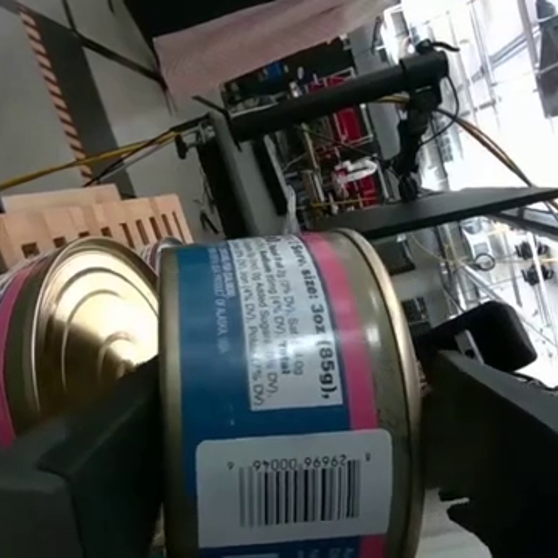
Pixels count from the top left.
**Question:** How far apart are the jaw tips and the blue-and-pink can seen at column 276, row 372? [cm]
**Answer:** Approx. 2.7 cm

